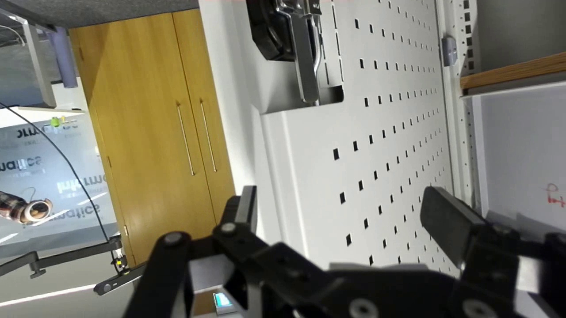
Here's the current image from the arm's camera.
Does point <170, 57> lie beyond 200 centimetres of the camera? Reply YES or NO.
YES
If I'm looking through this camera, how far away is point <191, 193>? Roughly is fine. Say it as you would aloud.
two hundred ninety-seven centimetres
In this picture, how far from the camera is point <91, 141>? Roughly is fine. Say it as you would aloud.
three hundred eleven centimetres
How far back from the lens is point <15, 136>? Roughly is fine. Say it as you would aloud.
three hundred two centimetres
